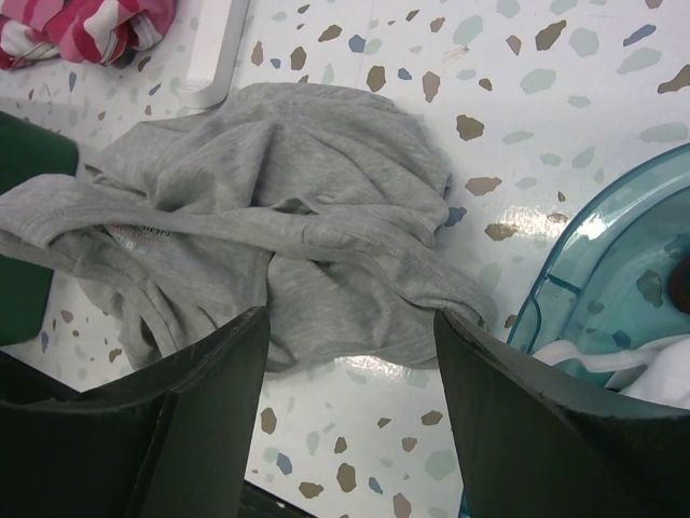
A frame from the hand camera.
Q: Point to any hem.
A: (x=350, y=335)
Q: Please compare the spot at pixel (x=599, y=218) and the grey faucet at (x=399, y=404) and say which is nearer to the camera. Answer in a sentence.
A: The camera can't see the grey faucet from here.
